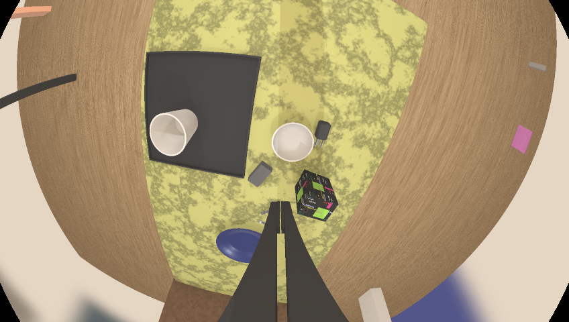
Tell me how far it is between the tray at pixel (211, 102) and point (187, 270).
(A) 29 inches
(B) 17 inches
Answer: A
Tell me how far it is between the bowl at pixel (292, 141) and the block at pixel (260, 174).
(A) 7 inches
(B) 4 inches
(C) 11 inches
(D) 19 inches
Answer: B
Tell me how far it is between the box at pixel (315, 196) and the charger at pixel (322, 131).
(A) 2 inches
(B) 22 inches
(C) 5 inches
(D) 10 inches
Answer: C
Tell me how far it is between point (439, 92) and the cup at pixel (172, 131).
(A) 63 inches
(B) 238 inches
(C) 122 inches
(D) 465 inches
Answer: A
